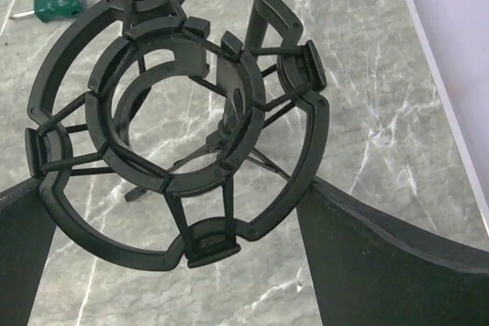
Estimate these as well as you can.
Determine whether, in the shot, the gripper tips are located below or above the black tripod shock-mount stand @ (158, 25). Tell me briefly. In the shot, the gripper tips are below the black tripod shock-mount stand @ (158, 25).
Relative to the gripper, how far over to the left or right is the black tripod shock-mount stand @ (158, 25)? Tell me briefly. About 6mm to the left, I think.
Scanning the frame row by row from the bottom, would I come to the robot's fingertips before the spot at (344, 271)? No.
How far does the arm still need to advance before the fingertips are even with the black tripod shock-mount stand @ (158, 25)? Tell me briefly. Around 34mm to go.
